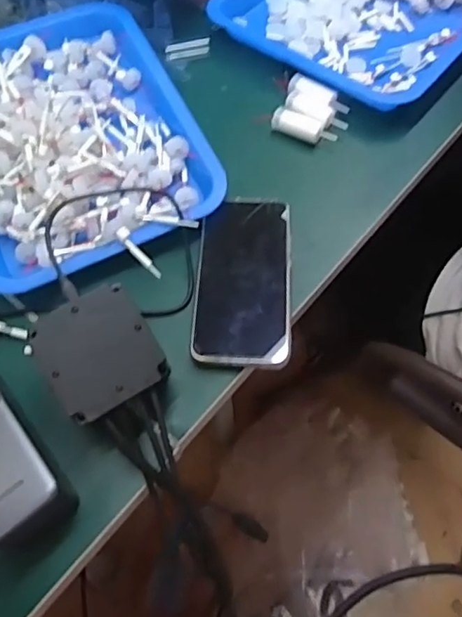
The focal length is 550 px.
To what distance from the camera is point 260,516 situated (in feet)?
3.307

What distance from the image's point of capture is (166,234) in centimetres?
46.1

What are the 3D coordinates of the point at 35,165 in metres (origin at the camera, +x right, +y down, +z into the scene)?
(-0.164, -0.120, 0.461)

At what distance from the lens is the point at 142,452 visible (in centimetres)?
38.4

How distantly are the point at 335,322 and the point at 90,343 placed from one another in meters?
0.480

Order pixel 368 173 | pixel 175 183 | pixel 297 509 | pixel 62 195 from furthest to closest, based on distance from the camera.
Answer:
pixel 297 509 > pixel 368 173 > pixel 175 183 > pixel 62 195

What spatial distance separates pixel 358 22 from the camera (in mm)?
611

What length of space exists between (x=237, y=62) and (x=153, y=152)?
16.0 centimetres

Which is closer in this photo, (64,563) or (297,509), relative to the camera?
(64,563)

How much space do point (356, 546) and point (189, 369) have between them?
0.564 meters

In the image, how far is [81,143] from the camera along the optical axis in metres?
0.484

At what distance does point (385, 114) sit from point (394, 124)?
0.53 inches

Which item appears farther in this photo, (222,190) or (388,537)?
(388,537)

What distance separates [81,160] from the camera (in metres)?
0.470

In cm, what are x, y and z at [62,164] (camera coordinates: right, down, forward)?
(-14.3, -12.2, 46.3)

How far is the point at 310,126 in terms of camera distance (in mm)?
529

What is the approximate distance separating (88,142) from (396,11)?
38.9cm

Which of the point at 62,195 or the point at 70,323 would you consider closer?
the point at 70,323

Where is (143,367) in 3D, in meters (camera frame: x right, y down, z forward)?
(-0.060, 0.040, 0.379)

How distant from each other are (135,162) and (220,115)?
0.124m

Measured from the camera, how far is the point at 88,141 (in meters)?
0.488

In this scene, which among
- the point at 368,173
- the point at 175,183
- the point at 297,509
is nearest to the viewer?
the point at 175,183

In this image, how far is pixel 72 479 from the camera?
0.395 meters
